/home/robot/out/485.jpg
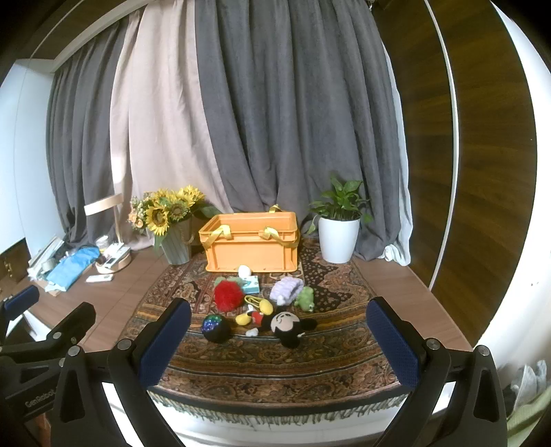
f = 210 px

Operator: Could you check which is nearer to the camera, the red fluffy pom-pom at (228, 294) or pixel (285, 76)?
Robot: red fluffy pom-pom at (228, 294)
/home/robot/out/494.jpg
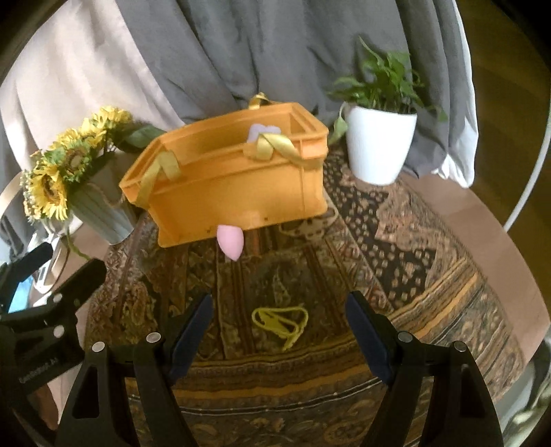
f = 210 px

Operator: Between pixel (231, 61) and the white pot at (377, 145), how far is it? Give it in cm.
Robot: 31.7
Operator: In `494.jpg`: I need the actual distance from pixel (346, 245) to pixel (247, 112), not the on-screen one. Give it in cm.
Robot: 29.8
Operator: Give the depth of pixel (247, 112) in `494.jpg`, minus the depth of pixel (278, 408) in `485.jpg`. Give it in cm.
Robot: 9.2
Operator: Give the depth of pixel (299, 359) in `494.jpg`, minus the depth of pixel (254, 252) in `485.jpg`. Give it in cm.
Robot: -42.2
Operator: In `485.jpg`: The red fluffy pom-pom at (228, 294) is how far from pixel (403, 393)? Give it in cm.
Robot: 42.8
